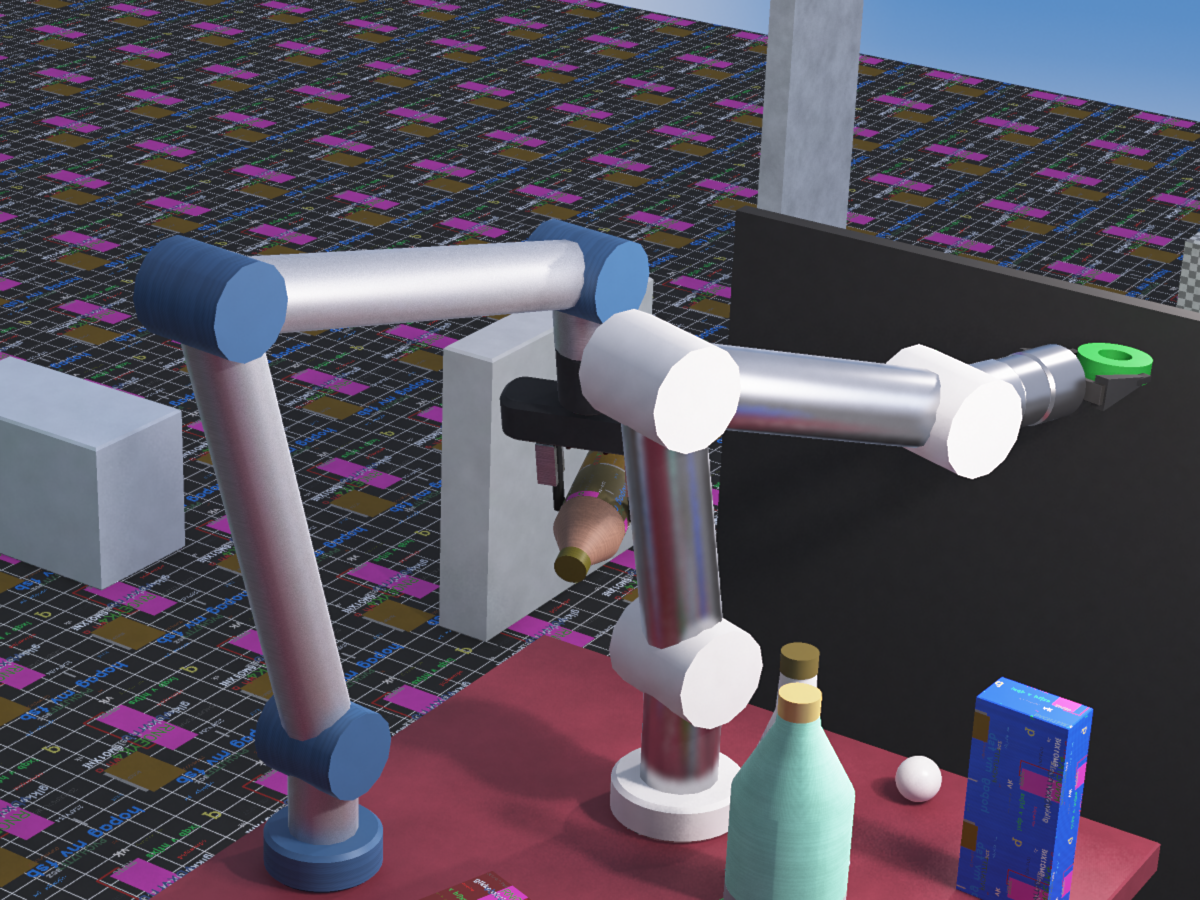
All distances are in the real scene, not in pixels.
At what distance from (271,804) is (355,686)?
1.126 ft

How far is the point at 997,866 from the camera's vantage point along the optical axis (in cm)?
221.6

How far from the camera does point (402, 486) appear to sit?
15.091 ft

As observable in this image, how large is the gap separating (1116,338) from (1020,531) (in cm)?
23.7

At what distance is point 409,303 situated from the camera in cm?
207.8

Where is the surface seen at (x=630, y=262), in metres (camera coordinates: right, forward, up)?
(0.025, 2.261, 0.156)

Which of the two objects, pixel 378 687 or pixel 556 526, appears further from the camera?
pixel 378 687

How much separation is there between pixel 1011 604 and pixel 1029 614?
0.069 ft

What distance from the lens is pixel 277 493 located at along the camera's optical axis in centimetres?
202.8

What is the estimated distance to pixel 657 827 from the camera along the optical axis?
2.291 metres

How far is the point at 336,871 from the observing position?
219.9 centimetres

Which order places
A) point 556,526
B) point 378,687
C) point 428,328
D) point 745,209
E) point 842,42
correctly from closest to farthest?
point 556,526, point 745,209, point 378,687, point 842,42, point 428,328

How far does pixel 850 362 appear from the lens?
7.400 feet

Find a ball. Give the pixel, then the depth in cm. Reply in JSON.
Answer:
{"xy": [918, 779], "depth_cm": 235.1}

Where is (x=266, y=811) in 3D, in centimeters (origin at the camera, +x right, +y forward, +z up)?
(-44.5, 363.9, -48.3)

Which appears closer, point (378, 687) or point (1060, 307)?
point (1060, 307)

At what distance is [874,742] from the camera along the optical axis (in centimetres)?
289.7

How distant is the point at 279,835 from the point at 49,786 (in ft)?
5.050
